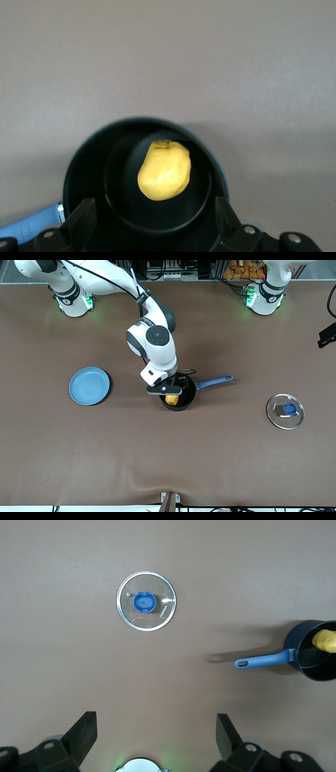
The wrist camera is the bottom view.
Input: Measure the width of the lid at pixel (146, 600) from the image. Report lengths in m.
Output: 0.171 meters
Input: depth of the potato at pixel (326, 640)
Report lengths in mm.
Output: 521 millimeters
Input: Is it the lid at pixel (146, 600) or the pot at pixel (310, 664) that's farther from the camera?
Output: The pot
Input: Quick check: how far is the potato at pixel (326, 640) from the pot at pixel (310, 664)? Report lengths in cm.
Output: 13.8 centimeters
